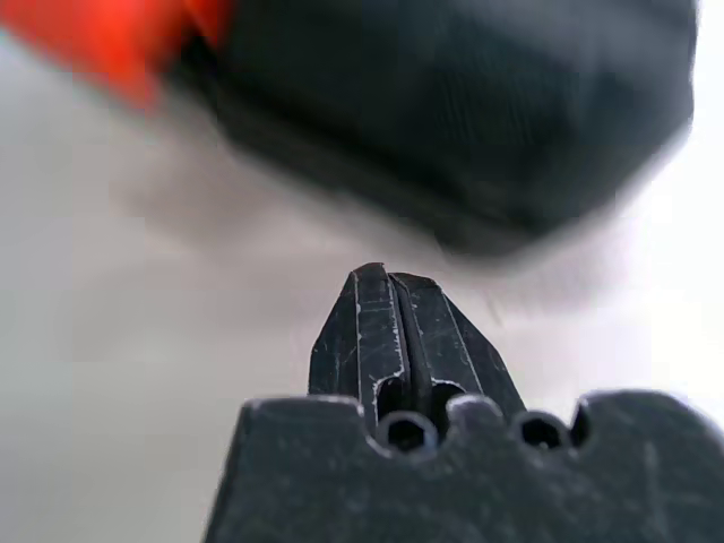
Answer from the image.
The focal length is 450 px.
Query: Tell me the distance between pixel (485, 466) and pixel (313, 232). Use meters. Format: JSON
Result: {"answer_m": 0.088}
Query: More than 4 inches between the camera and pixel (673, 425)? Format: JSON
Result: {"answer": false}
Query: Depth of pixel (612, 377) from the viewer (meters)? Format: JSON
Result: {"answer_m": 0.137}
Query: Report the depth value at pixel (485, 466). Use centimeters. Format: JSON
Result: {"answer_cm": 4.3}
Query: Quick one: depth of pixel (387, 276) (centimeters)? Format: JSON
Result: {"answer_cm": 8.4}
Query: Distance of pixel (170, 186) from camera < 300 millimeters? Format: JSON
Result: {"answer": true}
